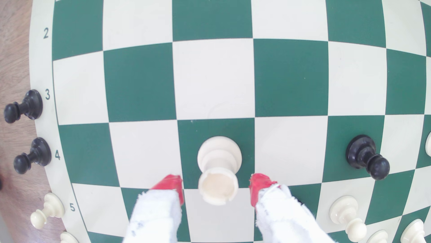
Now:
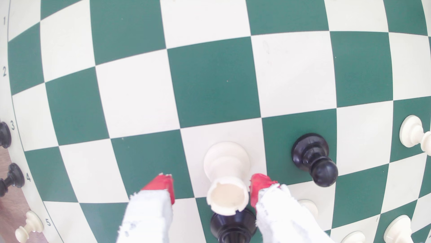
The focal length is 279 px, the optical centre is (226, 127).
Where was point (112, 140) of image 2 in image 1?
[178, 121]
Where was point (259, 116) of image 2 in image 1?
[326, 114]
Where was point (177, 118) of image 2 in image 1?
[253, 107]
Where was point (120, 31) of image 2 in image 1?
[206, 13]
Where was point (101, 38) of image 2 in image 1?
[183, 15]
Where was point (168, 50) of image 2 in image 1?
[254, 40]
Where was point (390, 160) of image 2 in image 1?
[416, 167]
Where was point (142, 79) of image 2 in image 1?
[224, 64]
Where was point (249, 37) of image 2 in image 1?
[326, 42]
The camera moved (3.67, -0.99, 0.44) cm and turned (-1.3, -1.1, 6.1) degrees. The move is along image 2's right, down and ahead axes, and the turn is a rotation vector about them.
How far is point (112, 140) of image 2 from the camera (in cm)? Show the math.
In image 1: (178, 121)
Lens distortion: too large to triangulate
Depth by eye ~ 13.0 cm
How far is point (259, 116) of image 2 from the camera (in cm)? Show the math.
In image 1: (326, 114)
Lens distortion: too large to triangulate
Depth by eye ~ 12.7 cm
